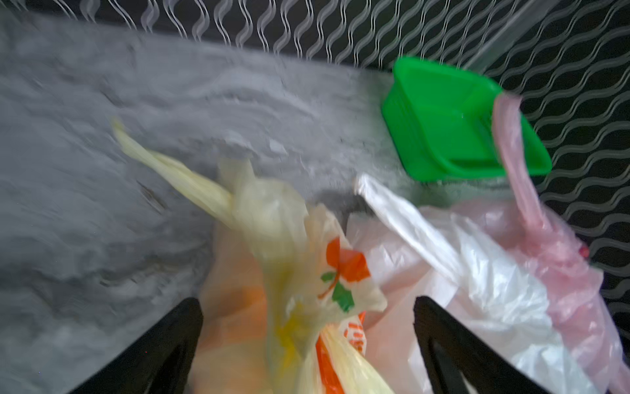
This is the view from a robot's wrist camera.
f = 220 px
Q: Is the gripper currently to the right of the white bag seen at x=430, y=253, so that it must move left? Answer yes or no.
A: no
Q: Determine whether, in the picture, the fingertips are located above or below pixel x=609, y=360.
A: above
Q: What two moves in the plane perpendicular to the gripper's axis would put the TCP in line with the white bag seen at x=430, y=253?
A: right 110 mm, down 55 mm
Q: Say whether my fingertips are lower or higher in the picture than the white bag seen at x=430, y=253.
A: lower
